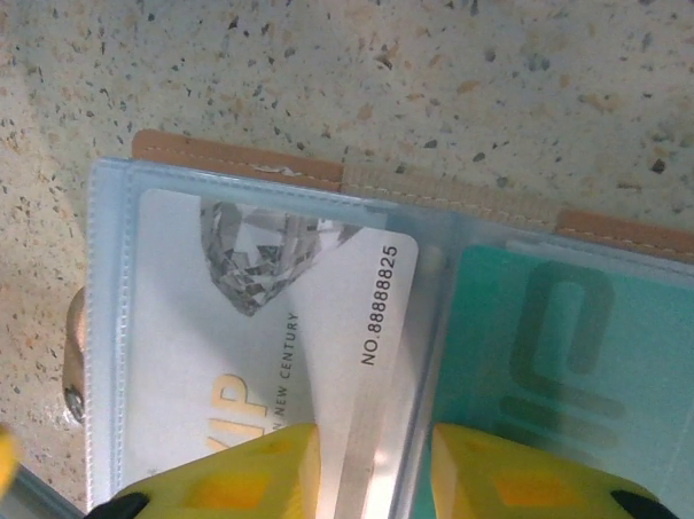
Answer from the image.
Would it be false to say the thin card seen at column 266, row 309 is to the left of the teal-green credit card seen at column 602, row 369 from the camera's view?
No.
Which direction, as seen by the camera, would carry the thin card seen at column 266, row 309 toward the teal-green credit card seen at column 602, row 369 rather than away from it: left or right?
Right.
